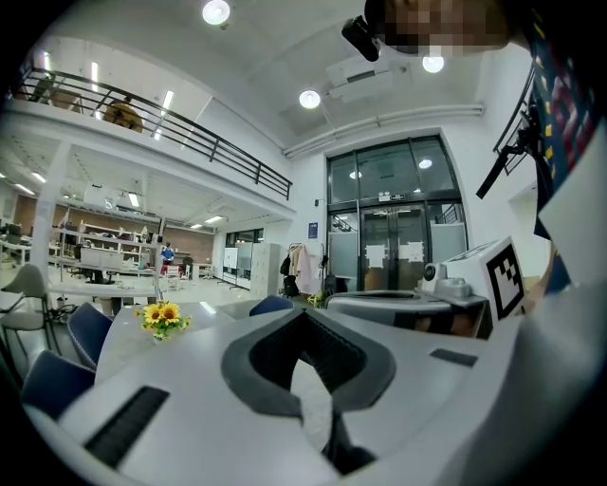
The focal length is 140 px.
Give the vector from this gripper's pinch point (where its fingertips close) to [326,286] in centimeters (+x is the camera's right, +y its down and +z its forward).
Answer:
(57.9, 109.8, 331.8)

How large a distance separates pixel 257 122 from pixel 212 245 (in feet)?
20.81

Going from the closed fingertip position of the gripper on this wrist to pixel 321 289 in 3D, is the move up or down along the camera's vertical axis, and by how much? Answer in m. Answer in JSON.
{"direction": "down", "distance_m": 1.189}

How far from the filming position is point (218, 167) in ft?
7.91

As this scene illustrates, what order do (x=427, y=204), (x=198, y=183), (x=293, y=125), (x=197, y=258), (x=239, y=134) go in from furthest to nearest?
(x=197, y=258)
(x=293, y=125)
(x=239, y=134)
(x=427, y=204)
(x=198, y=183)

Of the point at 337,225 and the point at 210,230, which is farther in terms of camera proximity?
the point at 210,230

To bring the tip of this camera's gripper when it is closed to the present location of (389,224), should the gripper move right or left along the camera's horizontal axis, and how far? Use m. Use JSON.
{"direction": "right", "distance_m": 2.129}

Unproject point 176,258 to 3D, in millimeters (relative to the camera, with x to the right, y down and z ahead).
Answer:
(-6059, 905, 5536)

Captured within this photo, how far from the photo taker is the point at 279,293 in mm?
4054

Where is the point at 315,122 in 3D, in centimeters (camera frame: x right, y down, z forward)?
(39.3, -375.1, 382.5)

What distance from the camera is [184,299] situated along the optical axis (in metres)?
3.18

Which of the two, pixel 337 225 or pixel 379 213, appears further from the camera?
pixel 337 225

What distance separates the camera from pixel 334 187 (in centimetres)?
427.6

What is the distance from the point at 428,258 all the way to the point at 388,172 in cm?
247.9

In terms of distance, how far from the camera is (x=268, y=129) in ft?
12.72

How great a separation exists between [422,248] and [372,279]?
4.635 ft

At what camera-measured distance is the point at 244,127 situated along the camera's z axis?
3.23m

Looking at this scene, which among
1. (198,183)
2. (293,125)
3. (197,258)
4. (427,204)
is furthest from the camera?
(197,258)

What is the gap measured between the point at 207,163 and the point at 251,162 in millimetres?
1498

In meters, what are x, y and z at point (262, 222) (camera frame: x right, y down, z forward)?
(-1.555, -0.660, 5.307)

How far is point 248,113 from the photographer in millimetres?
3156

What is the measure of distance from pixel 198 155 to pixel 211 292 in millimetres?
4178

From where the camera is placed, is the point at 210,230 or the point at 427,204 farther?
the point at 210,230

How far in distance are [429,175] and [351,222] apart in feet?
8.11

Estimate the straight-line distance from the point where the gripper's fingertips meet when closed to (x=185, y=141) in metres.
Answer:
3.61

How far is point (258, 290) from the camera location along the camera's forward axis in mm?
4299

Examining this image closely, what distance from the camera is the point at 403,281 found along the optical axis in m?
2.87
